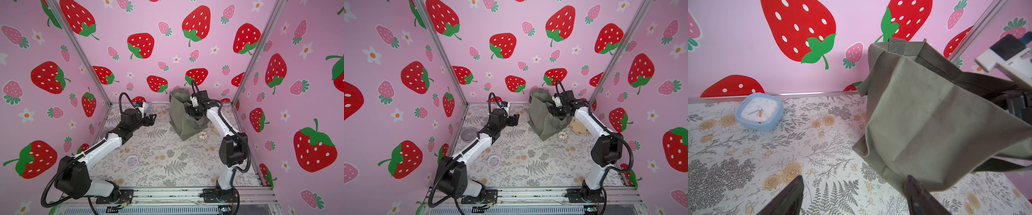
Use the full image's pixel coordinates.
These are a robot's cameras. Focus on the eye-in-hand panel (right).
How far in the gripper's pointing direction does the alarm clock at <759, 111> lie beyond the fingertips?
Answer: 22.3 centimetres
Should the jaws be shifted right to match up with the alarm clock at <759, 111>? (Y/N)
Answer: N
